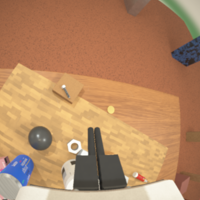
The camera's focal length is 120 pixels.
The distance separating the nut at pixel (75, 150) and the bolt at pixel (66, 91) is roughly 5.8 inches.
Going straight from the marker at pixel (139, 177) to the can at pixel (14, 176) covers 14.2 inches.
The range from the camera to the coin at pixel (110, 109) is 13.4 inches.
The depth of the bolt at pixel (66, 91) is 10.8 inches.
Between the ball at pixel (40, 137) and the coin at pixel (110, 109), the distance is 8.2 inches.
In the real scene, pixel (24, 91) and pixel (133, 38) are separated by 69.7 inches, point to point.
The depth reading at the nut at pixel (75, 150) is 10.6 inches.
